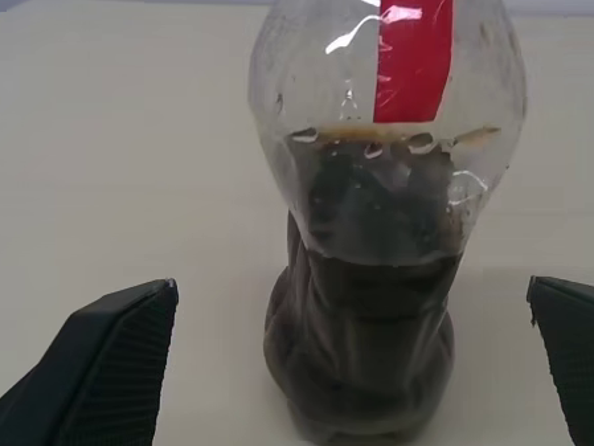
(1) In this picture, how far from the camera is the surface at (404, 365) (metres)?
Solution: 0.128m
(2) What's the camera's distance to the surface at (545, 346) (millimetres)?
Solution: 96mm
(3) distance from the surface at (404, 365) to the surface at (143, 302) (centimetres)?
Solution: 7.0cm
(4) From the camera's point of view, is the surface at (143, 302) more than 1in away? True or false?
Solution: true
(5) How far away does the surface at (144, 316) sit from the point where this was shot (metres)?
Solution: 0.085m
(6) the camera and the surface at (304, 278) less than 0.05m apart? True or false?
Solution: false
